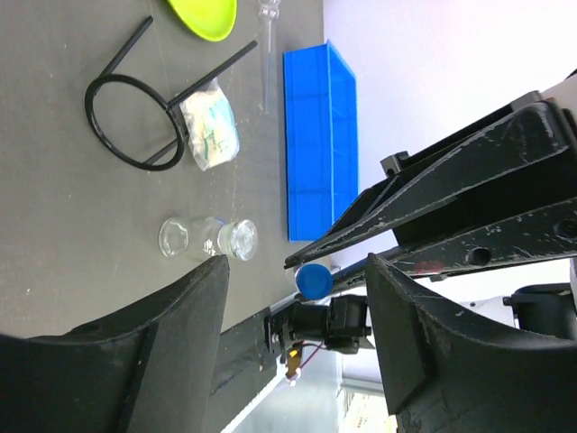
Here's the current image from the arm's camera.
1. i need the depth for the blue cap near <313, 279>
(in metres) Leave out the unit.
0.161
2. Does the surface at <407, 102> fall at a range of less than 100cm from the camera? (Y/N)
Y
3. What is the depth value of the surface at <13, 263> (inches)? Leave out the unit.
9.0
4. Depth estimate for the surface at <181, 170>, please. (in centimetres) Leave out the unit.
37.8
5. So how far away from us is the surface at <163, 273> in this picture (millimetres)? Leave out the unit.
352
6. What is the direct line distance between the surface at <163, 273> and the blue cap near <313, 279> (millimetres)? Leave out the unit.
238
